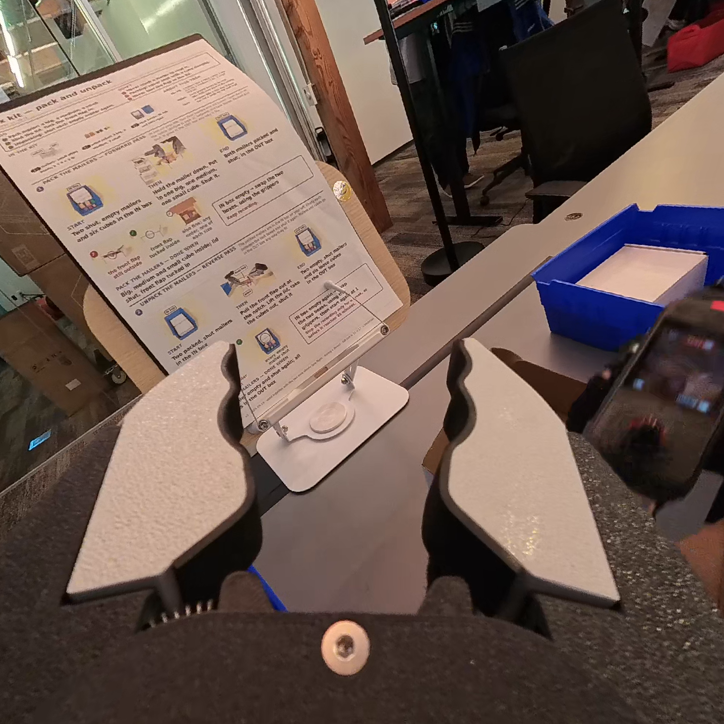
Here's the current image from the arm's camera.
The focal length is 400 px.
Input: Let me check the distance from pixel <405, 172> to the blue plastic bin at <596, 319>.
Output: approx 4585 mm
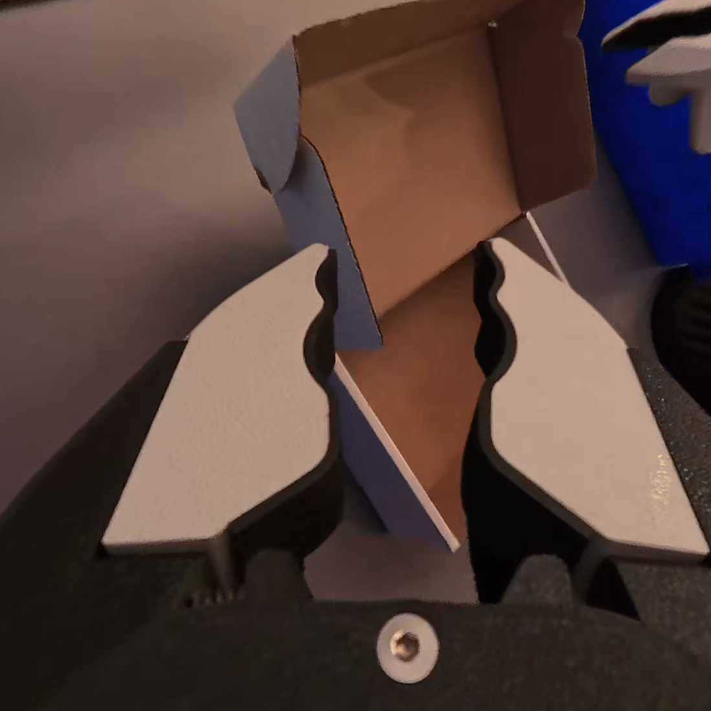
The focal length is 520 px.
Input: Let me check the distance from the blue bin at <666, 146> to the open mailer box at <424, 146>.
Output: approx 272 mm
